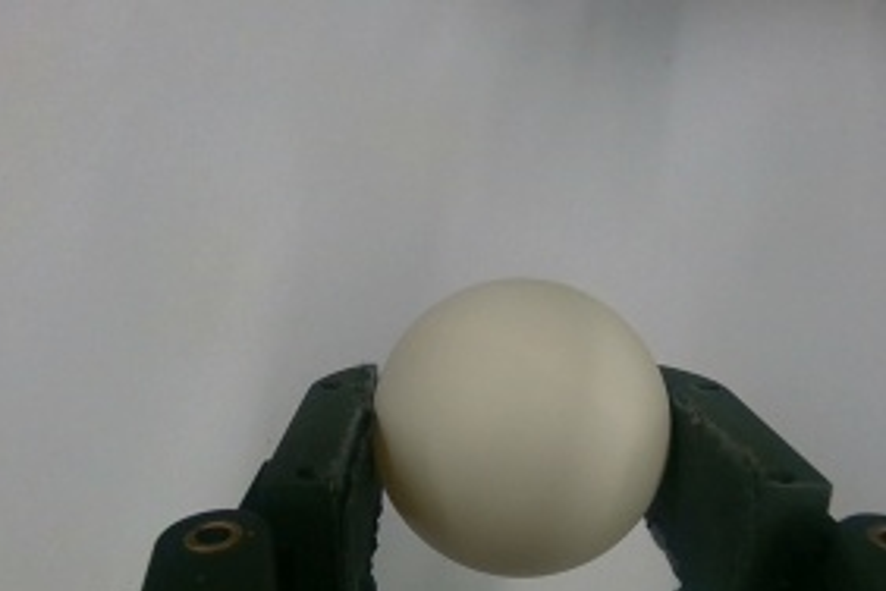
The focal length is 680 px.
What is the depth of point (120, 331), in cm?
29.3
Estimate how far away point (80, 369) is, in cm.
29.0
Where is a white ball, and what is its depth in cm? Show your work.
Location: (519, 400)
Edge pixels: (521, 281), (521, 573)
Apparent span = 573 - 281 = 292 px
Real span ≈ 3.8 cm
Depth = focal length · real span / apparent span = 680 · 3.8 / 292 = 8.8 cm
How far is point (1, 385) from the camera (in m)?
0.29
